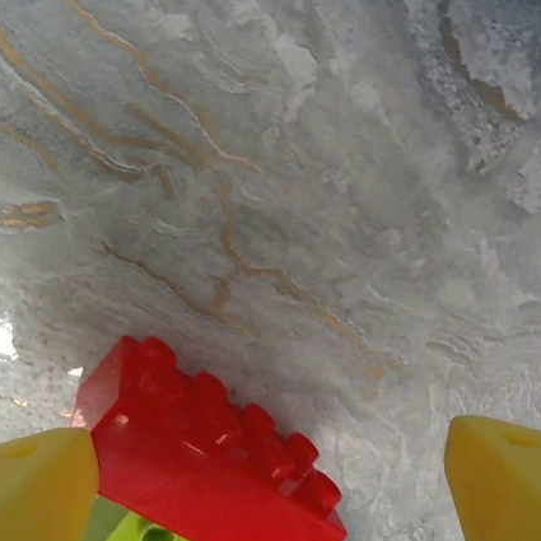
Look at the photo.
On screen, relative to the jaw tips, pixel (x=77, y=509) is lower.
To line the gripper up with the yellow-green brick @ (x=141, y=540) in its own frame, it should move 1.1 in left and 1.4 in down.
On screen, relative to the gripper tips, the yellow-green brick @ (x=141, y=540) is lower.
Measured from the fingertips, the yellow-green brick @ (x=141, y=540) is 1.8 in away.
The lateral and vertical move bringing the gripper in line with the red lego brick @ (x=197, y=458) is 0.6 in left and 0.3 in down.
